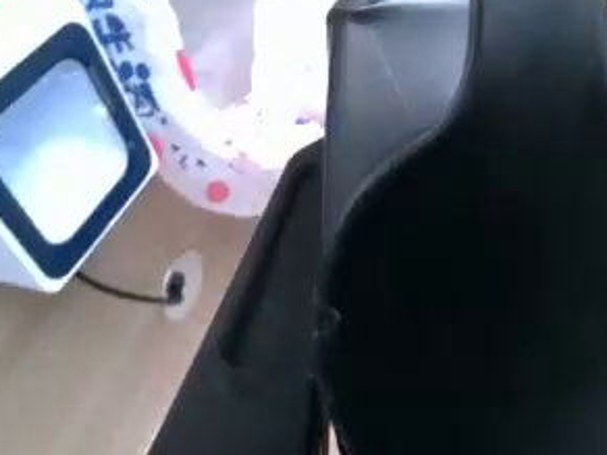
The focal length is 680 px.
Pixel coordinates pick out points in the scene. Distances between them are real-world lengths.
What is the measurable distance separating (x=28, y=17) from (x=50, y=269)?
0.346ft

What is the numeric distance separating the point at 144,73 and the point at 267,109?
76 millimetres

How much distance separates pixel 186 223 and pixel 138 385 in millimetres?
126

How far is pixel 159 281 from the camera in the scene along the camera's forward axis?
20.52 inches

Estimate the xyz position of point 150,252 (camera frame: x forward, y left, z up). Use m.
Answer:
(0.501, 0.107, -0.017)

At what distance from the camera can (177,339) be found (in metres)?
0.572

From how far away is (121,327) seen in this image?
1.614 feet

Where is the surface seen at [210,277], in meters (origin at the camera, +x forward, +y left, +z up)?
(0.603, 0.078, -0.042)

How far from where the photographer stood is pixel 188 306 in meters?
0.578

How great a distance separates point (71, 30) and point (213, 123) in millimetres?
96

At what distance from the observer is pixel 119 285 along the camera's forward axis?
475 mm

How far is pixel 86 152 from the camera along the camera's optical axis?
0.314 meters

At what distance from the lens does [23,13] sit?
11.16 inches

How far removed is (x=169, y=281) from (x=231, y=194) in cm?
9.7

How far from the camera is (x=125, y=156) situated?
0.338 m

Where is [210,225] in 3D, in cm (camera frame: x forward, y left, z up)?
(57.7, 7.5, 0.2)

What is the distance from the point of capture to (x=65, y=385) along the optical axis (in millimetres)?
447

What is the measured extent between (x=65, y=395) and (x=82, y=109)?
218 millimetres
